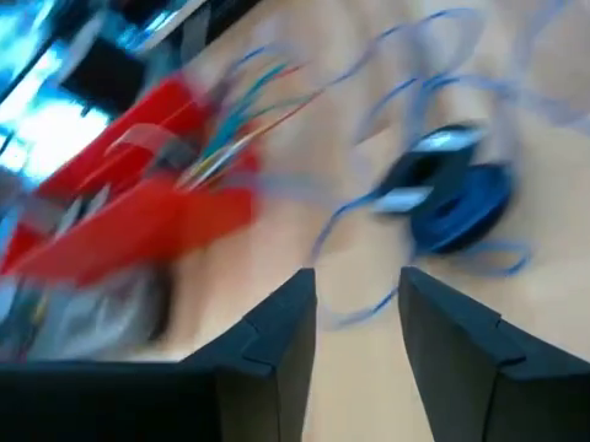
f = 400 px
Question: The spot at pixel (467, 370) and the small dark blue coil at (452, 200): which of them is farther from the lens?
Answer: small dark blue coil at (452, 200)

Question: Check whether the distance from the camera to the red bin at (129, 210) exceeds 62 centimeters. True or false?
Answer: false

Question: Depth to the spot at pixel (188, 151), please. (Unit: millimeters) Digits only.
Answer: 349

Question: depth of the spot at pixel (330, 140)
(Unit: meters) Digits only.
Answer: 0.330

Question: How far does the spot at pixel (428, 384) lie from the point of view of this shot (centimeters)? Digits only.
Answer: 8.4

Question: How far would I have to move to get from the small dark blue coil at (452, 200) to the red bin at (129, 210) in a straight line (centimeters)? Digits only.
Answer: 23.3

